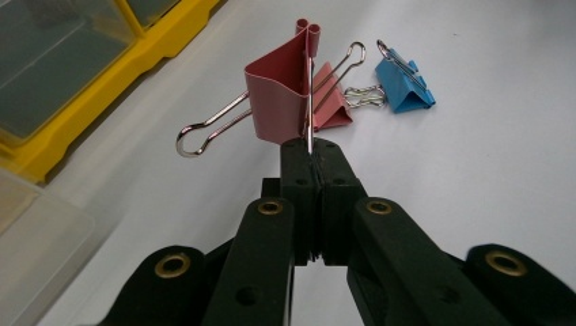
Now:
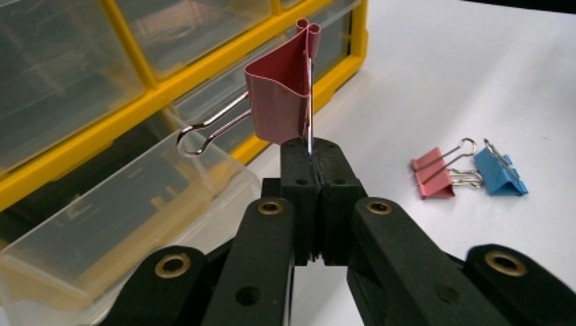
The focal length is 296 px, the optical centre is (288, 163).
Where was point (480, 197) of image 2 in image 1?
[383, 118]
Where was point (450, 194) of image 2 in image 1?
[347, 120]
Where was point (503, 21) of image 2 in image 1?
out of view
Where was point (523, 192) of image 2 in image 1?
[431, 103]
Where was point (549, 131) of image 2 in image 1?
[459, 26]
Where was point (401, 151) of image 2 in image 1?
hidden
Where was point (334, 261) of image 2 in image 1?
on the gripper
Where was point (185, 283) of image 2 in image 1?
on the gripper
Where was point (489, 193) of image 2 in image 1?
[393, 111]
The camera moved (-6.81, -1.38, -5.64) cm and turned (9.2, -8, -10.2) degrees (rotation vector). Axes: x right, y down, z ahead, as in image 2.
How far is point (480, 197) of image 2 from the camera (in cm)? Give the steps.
Same point in image 1: (383, 118)
Lens distortion: small
Without the rotation = (383, 118) rotated by (-9.2, 8, 10.2) degrees = (433, 187)
Disparity in x = 433 − 480 = -47 px
Pixels from centre = 433 − 288 = 145 px
Depth = (focal length × move right − pixels from centre × move ahead) / disparity = (296 × (-6.81) − 145 × (-5.64)) / (-47) = (-2015.76 − (-817.8)) / (-47) = -1197.96 / (-47) = 25.5 cm
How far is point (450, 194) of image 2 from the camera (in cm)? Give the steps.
Same point in image 1: (347, 120)
Lens distortion: small
Without the rotation = (347, 120) rotated by (-9.2, 8, 10.2) degrees = (393, 182)
Disparity in x = 393 − 450 = -57 px
Pixels from centre = 393 − 288 = 105 px
Depth = (focal length × move right − pixels from centre × move ahead) / disparity = (296 × (-6.81) − 105 × (-5.64)) / (-57) = (-2015.76 − (-592.2)) / (-57) = -1423.56 / (-57) = 25.0 cm
